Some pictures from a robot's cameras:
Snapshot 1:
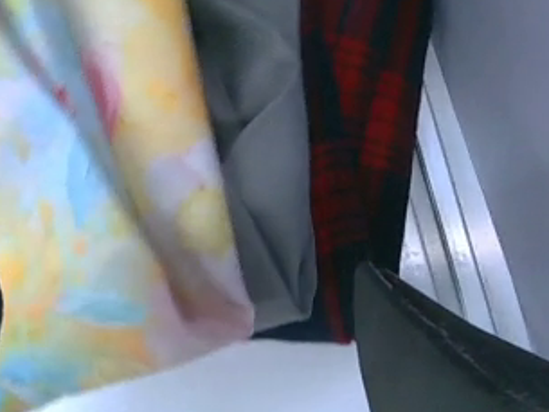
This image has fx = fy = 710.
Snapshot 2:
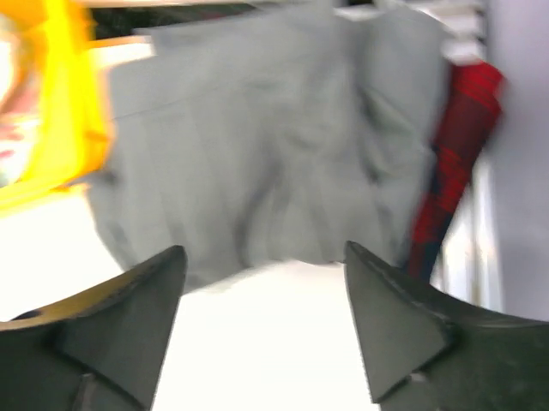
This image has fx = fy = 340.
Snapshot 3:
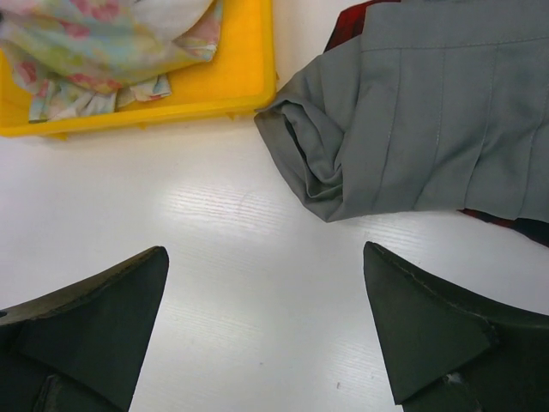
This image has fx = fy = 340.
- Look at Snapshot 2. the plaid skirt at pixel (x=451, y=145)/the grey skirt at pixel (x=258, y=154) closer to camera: The grey skirt.
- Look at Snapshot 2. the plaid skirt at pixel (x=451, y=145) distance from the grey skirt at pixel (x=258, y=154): 7 in.
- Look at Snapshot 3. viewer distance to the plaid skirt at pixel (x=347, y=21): 16 in.
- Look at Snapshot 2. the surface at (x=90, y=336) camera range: 3 in.
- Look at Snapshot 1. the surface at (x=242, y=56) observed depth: 9 in.
